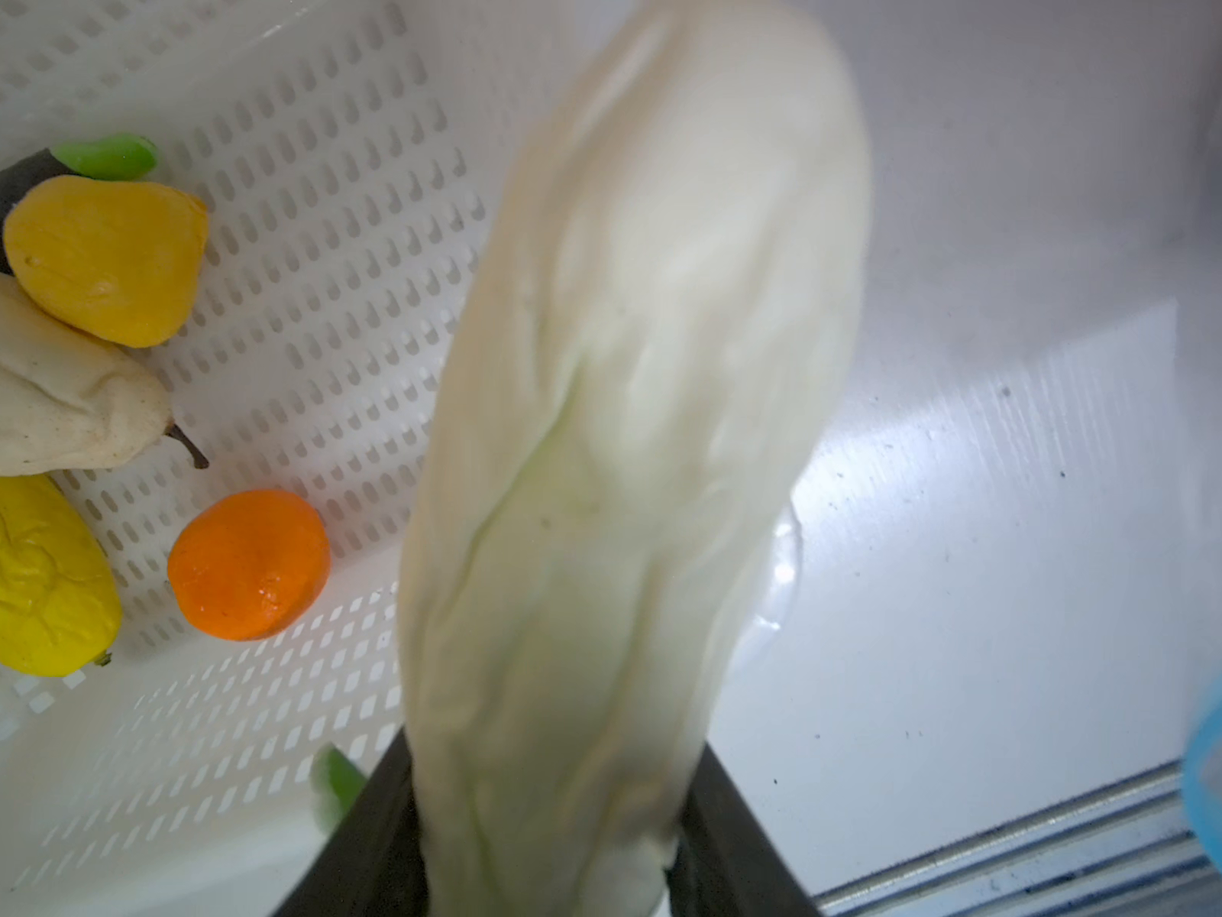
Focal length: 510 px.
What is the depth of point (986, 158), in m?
0.19
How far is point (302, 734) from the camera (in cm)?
18.3
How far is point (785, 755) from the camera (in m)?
0.27
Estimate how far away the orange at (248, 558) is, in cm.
19.6
